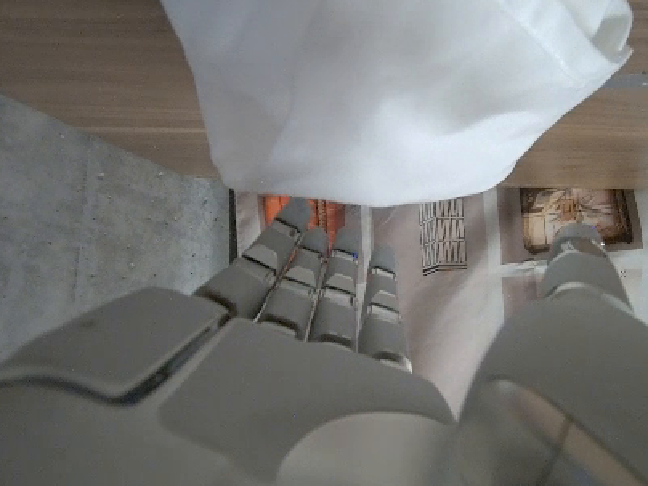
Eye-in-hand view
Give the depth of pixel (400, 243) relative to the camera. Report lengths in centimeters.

50.4 cm.

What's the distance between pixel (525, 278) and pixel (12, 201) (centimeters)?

54.6 cm.

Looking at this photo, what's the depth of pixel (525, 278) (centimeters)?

44.4 cm.

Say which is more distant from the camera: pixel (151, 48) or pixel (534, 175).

Pixel (534, 175).

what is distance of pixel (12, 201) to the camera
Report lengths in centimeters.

35.1 cm.

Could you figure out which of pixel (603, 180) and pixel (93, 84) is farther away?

Pixel (603, 180).

